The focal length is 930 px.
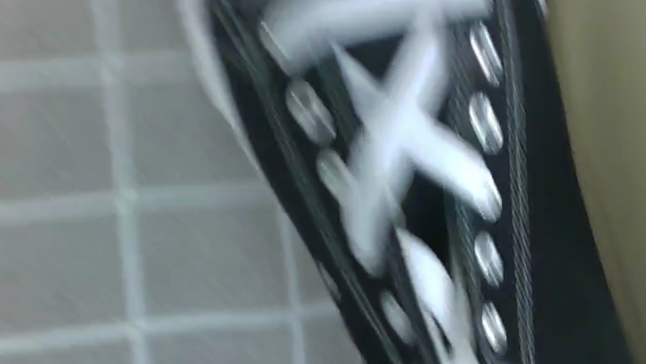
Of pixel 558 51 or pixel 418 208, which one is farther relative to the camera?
pixel 558 51

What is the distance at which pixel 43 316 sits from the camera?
0.261m

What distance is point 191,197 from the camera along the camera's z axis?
266 mm

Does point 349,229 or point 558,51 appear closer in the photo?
point 349,229

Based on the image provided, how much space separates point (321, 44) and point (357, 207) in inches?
1.49

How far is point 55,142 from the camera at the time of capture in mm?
258

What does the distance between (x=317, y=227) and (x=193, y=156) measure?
0.062 m

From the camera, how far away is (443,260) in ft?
0.710

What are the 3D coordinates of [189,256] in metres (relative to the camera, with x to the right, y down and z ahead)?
(-0.039, 0.022, 0.267)

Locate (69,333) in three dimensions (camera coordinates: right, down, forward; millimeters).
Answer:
(-73, 43, 262)

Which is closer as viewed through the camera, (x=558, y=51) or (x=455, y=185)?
(x=455, y=185)

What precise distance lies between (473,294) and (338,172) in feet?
0.143

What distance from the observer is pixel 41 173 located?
0.258 m

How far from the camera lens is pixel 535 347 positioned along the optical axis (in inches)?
8.94

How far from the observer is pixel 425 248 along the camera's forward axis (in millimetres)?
215

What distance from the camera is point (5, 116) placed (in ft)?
0.839

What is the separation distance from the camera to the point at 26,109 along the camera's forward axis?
0.842 ft

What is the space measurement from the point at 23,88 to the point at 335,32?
0.095 m

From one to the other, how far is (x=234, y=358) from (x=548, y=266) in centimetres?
9.7

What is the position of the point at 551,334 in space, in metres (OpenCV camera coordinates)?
(0.057, 0.038, 0.230)

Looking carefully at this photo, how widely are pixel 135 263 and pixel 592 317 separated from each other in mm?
126
